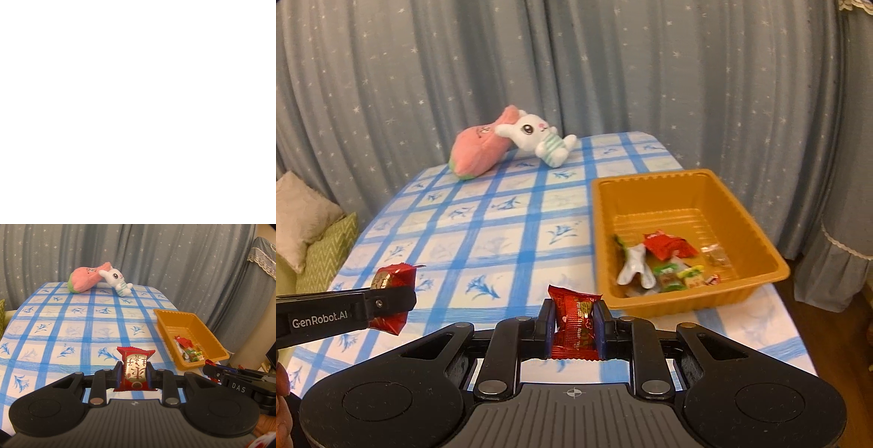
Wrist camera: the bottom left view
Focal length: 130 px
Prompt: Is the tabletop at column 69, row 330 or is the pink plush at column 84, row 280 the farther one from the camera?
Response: The pink plush

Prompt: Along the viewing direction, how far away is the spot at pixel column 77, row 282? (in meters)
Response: Roughly 0.529 meters

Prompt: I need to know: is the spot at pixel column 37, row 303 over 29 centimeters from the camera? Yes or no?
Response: Yes

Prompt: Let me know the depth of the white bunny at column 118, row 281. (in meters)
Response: Roughly 0.591 meters

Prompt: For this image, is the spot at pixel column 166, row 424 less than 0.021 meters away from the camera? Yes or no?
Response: No

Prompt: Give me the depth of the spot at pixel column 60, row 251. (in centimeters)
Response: Roughly 60.2 centimeters

